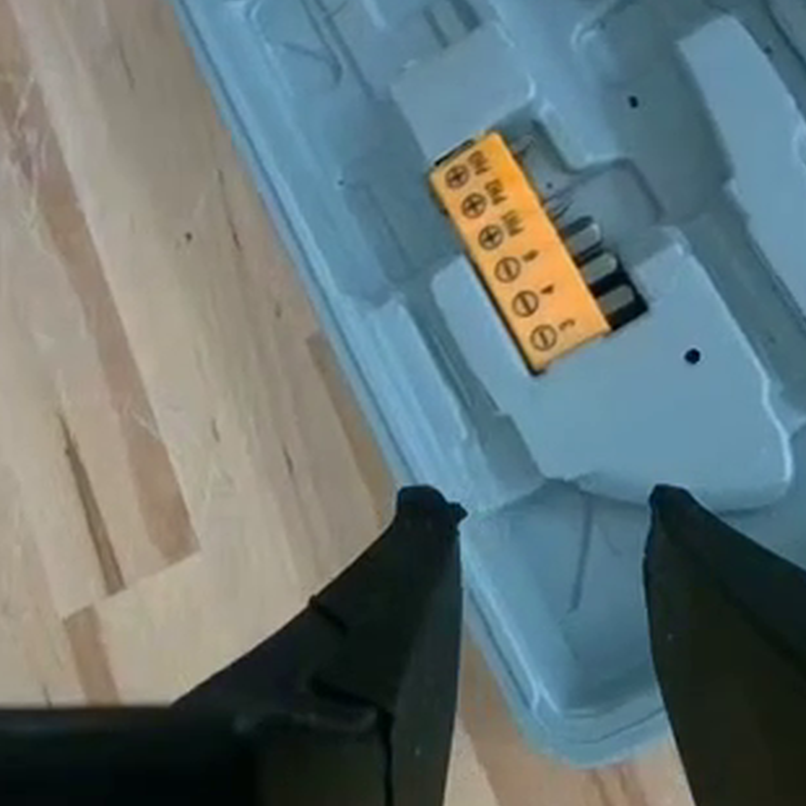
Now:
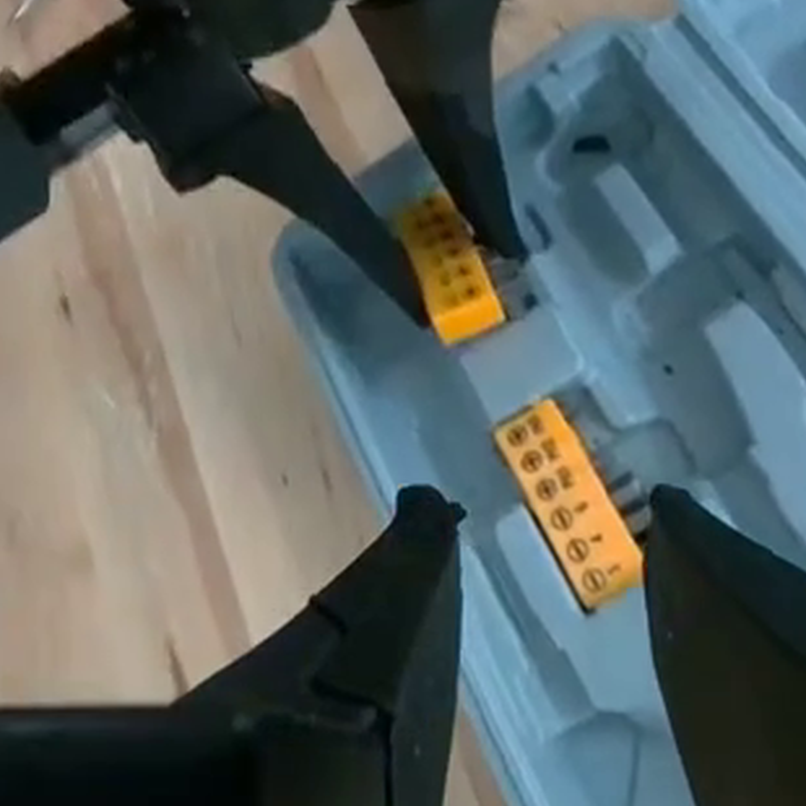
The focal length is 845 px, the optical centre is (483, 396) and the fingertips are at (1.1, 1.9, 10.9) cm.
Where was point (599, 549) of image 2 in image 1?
[550, 302]
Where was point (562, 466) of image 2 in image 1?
[509, 211]
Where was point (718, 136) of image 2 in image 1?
out of view
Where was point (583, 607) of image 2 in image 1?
[531, 368]
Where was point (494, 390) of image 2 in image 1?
[431, 124]
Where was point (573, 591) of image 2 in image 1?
[519, 350]
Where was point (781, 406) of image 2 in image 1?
[767, 135]
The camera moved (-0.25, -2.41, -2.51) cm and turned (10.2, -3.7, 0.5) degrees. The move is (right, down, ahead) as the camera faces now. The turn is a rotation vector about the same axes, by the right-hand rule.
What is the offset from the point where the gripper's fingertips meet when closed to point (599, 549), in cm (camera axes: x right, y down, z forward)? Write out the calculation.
Match in image 1: (550, 302)
Lens distortion: small
Corrected for the turn = (550, 302) rotated by (-10.2, 3.7, -0.5) degrees = (605, 452)
Parallax in y = 452 - 549 = -97 px
Pixels from centre = 452 - 396 = 56 px
Depth = (focal length * move down - pixels from centre * move ahead) / parallax = (845 * (-2.41) - 56 * (-2.51)) / (-97) = (-2036.45 - (-140.56)) / (-97) = -1895.89 / (-97) = 19.5 cm
Right of the camera = (x - centre x) * depth / focal length = (599 - 483) * 19.5 / 845 = 2.7 cm
Down from the camera = (y - centre y) * depth / focal length = (549 - 396) * 19.5 / 845 = 3.5 cm
Offset = (right, down, depth) - fingertips = (2.7, 3.5, 19.5) - (1.1, 1.9, 10.9) = (1.6, 1.6, 8.6) cm
Between the fingers? no
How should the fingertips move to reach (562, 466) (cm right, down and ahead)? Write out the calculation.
Match in image 1: (509, 211)
Lens distortion: small
Corrected for the turn = (509, 211) rotated by (-10.2, 3.7, -0.5) degrees = (562, 363)
Parallax in y = 363 - 466 = -103 px
Pixels from centre = 363 - 396 = -33 px
Depth = (focal length * move down - pixels from centre * move ahead) / parallax = (845 * (-2.41) - (-33) * (-2.51)) / (-103) = (-2036.45 - 82.83) / (-103) = -2119.28 / (-103) = 20.6 cm
Right of the camera = (x - centre x) * depth / focal length = (562 - 483) * 20.6 / 845 = 1.9 cm
Down from the camera = (y - centre y) * depth / focal length = (466 - 396) * 20.6 / 845 = 1.7 cm
Offset = (right, down, depth) - fingertips = (1.9, 1.7, 20.6) - (1.1, 1.9, 10.9) = (0.8, -0.2, 9.7) cm
Between the fingers? no
